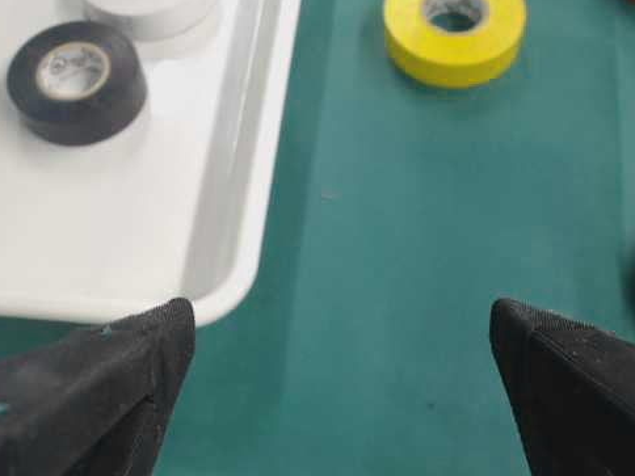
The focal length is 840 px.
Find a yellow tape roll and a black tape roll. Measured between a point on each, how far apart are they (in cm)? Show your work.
Yellow tape roll: pixel (442, 58), depth ≈ 42.8 cm
Black tape roll: pixel (75, 79), depth ≈ 43.3 cm
Gap across the image ≈ 19.0 cm
Depth gap = 43.3 − 42.8 = 0.5 cm
Distance = √(gap across the image² + depth gap²) = √(19.0² + 0.5²) = 19.0 cm
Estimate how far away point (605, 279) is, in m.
0.391
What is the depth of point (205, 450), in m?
0.360
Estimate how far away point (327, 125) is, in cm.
43.3
